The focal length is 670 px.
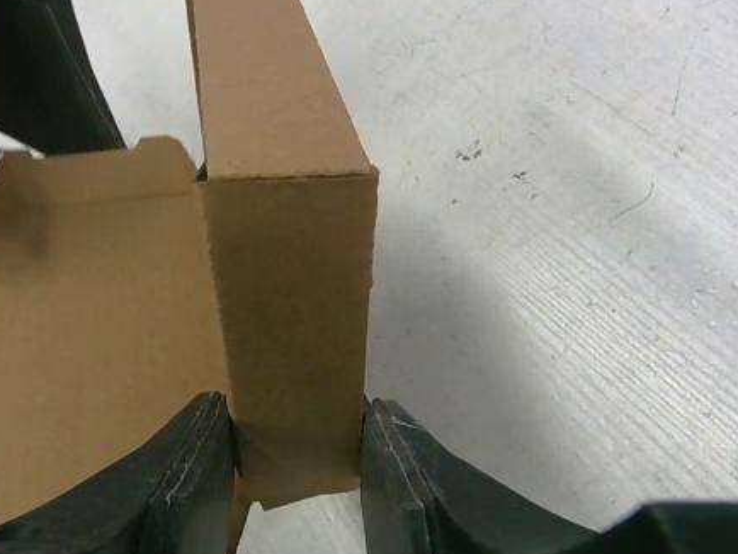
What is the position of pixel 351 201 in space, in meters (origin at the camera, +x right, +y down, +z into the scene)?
(-0.003, -0.011, 0.100)

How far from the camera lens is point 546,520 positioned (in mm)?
79

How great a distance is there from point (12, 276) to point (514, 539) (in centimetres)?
18.0

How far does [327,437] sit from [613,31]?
0.766 ft

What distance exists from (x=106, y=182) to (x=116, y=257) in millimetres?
35

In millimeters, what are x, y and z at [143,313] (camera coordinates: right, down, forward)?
(-65, 11, 188)

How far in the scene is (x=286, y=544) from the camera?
26.8 centimetres

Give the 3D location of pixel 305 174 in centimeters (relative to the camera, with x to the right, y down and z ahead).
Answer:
(-0.9, -1.5, 9.6)

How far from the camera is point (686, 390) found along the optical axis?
229 mm

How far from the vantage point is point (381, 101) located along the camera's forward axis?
332mm

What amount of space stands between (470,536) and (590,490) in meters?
0.182

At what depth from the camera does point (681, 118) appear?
264 millimetres

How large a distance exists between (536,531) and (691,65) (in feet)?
0.810

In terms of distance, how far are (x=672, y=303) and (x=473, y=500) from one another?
0.595 ft

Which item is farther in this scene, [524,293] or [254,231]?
[524,293]

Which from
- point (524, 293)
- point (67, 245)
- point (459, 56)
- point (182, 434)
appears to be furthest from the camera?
point (459, 56)

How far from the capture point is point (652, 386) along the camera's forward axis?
0.767 feet

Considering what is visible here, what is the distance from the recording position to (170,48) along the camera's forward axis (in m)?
0.425

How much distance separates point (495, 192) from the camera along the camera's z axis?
286 millimetres

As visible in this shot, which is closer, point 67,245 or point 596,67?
point 67,245

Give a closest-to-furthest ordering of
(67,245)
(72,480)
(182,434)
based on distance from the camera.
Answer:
(182,434)
(72,480)
(67,245)

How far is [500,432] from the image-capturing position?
0.249 m

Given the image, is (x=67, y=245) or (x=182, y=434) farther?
(x=67, y=245)
